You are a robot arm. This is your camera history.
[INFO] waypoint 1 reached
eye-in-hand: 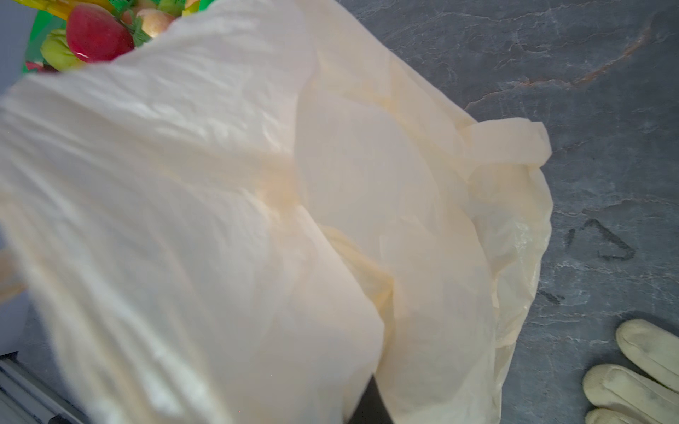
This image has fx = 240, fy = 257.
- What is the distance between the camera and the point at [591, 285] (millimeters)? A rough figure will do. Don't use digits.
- two hundred fifteen millimetres
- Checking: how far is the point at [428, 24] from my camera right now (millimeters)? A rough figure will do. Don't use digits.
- two hundred eighty-six millimetres
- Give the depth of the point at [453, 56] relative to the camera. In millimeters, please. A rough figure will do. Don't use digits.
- two hundred seventy-three millimetres
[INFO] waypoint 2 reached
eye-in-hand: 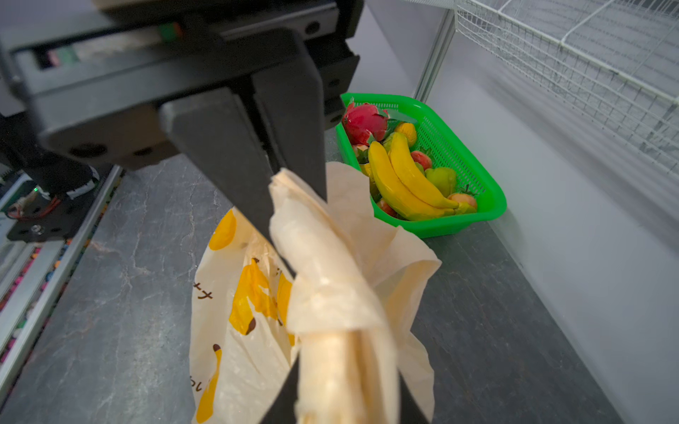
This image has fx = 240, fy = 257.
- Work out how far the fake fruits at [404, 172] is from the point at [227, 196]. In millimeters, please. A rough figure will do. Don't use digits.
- three hundred fifty-seven millimetres
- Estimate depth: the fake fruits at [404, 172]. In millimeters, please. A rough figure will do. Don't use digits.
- three hundred ninety-eight millimetres
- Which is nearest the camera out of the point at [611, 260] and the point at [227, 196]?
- the point at [227, 196]
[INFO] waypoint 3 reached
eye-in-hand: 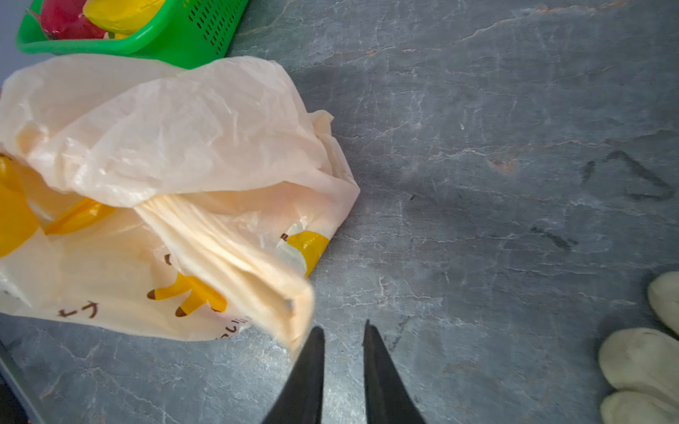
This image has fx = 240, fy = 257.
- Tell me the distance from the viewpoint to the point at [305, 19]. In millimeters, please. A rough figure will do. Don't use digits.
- three hundred eighteen millimetres
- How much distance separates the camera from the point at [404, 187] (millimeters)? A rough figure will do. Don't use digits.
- two hundred eighteen millimetres
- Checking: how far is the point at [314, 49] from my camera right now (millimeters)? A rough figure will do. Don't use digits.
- two hundred ninety-eight millimetres
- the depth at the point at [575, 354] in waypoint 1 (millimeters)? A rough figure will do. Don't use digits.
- two hundred fourteen millimetres
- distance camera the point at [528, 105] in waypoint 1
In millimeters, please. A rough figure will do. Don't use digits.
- two hundred forty-five millimetres
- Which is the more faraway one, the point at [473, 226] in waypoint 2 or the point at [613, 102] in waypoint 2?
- the point at [473, 226] in waypoint 2
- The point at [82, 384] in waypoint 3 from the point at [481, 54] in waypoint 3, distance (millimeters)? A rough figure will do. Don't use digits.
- five hundred fifty-one millimetres
